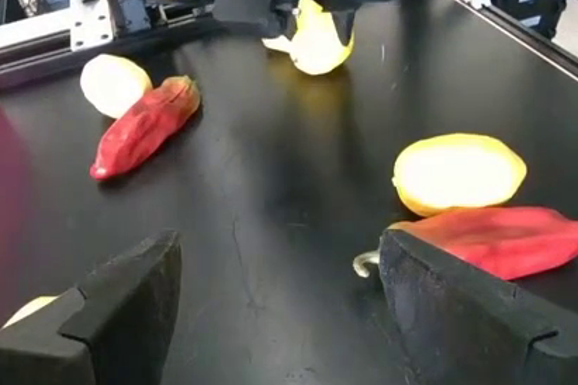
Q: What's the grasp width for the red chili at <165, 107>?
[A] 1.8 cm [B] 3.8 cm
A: [B] 3.8 cm
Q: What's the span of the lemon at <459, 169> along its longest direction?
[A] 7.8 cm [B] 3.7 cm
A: [A] 7.8 cm
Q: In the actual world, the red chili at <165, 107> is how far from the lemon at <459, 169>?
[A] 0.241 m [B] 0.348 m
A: [A] 0.241 m
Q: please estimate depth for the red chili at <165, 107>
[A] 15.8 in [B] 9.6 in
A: [A] 15.8 in
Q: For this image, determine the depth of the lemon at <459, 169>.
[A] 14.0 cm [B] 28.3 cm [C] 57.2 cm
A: [B] 28.3 cm
